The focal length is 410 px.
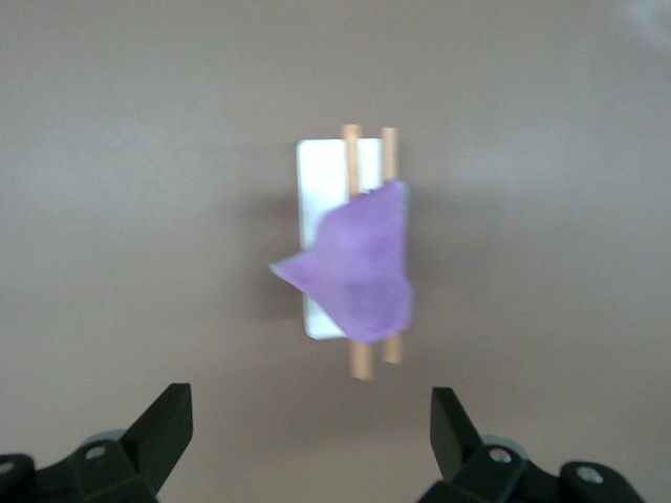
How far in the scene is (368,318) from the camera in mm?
381

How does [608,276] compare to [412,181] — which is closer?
[412,181]

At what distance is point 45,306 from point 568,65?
27.57 inches

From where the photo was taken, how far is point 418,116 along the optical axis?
496 mm

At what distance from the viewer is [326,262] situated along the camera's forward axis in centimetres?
37.5

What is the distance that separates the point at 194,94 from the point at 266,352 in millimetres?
313

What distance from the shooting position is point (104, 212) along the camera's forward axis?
17.62 inches

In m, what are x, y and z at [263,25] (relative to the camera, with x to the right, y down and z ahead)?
(-0.084, -0.256, 0.449)

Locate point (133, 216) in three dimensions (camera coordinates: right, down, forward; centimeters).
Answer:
(-23.0, -4.5, 45.4)

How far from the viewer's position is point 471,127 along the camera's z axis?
0.51 m

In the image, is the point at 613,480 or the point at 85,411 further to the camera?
the point at 85,411

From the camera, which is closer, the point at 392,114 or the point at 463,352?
the point at 392,114

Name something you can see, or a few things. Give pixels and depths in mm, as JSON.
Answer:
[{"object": "rack", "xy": [320, 168], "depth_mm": 480}, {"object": "towel", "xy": [362, 268], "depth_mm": 366}]

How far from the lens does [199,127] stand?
0.45 metres

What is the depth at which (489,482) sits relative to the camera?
3.70 inches

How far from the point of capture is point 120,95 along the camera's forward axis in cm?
43.3

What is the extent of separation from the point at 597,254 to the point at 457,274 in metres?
0.21

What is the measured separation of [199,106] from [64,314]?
280 mm
